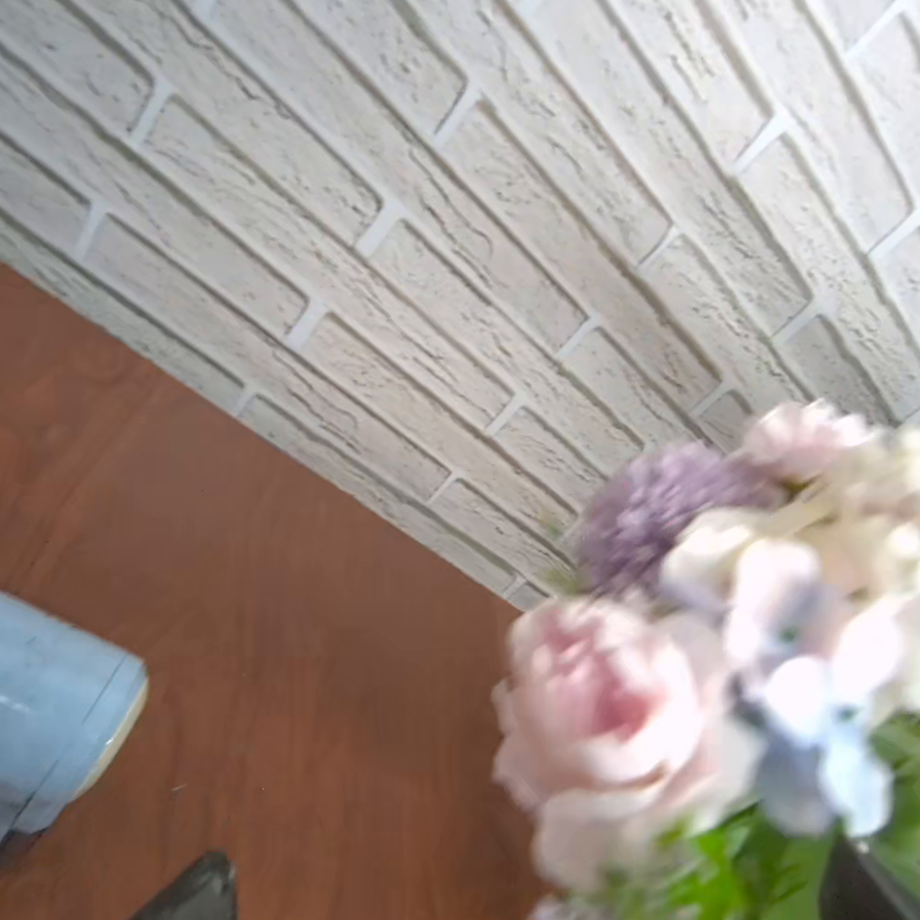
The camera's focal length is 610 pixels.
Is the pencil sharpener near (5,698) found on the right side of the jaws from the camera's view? no
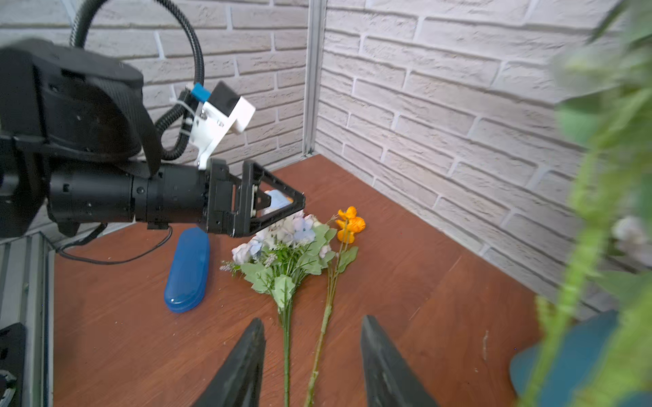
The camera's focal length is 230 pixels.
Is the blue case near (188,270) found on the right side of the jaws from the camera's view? no
